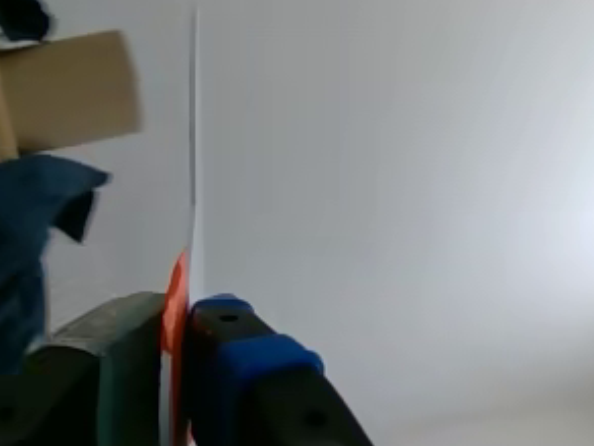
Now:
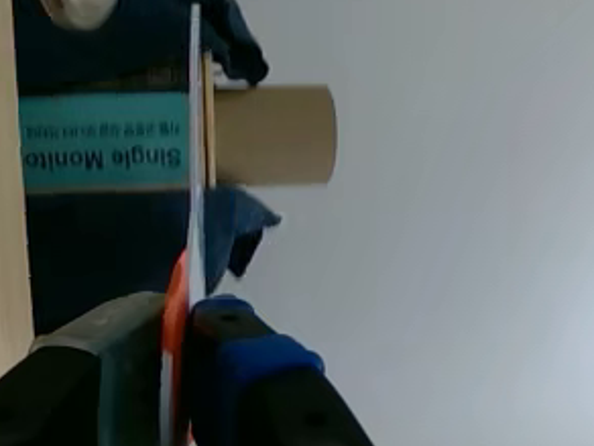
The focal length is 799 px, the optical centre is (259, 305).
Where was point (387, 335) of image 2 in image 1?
[281, 262]
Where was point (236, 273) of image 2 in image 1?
[76, 238]
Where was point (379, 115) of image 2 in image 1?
[218, 44]
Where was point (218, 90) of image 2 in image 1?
[1, 54]
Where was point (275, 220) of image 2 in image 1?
[104, 178]
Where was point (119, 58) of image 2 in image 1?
out of view
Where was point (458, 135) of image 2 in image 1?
[303, 51]
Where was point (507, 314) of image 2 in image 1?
[392, 221]
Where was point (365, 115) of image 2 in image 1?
[204, 46]
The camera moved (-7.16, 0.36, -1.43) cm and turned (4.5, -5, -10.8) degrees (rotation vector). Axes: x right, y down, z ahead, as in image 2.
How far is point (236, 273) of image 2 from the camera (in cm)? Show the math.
Same point in image 1: (76, 238)
Lens distortion: small
Without the rotation = (76, 238) rotated by (-4.5, 5, 10.8) degrees = (158, 275)
Disparity in x = 158 − 236 = -78 px
Pixels from centre = 158 − 259 = -101 px
Depth = (focal length × move right − pixels from centre × move ahead) ÷ disparity = (799 × (-7.16) − (-101) × (-1.43)) ÷ (-78) = (-5720.84 − 144.43) ÷ (-78) = -5865.27 ÷ (-78) = 75.2 cm
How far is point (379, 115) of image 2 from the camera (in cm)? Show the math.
Same point in image 1: (218, 44)
Lens distortion: small
Without the rotation = (218, 44) rotated by (-4.5, 5, 10.8) degrees = (330, 115)
Disparity in x = 330 − 379 = -49 px
Pixels from centre = 330 − 259 = 71 px
Depth = (focal length × move right − pixels from centre × move ahead) ÷ disparity = (799 × (-7.16) − 71 × (-1.43)) ÷ (-49) = (-5720.84 − (-101.53)) ÷ (-49) = -5619.31 ÷ (-49) = 114.7 cm
